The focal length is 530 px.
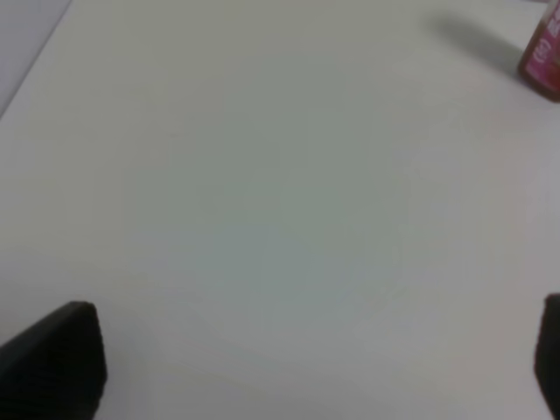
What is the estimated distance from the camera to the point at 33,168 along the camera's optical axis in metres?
0.393

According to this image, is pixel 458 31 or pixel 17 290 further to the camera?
pixel 458 31

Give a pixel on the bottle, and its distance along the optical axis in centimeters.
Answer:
[542,57], 45.9 centimeters

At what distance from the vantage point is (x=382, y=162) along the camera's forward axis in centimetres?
41.7

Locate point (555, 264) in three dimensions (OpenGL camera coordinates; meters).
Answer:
(0.186, -0.039, -0.362)

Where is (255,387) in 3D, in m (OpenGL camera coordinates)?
(-0.013, -0.100, -0.296)

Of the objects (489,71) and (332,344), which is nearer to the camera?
(332,344)

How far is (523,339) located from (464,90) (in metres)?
0.242

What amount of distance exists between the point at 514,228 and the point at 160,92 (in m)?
0.301

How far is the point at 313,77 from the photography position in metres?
0.482

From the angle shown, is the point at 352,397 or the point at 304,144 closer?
the point at 352,397

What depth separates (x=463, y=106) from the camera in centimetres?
46.5

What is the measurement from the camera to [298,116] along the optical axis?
0.447 metres

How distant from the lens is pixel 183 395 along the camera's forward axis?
291 millimetres

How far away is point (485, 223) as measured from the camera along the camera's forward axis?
0.382m

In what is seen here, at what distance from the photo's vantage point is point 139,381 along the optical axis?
29.5 centimetres

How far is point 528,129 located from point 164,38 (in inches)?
13.27

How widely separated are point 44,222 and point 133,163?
7.7cm
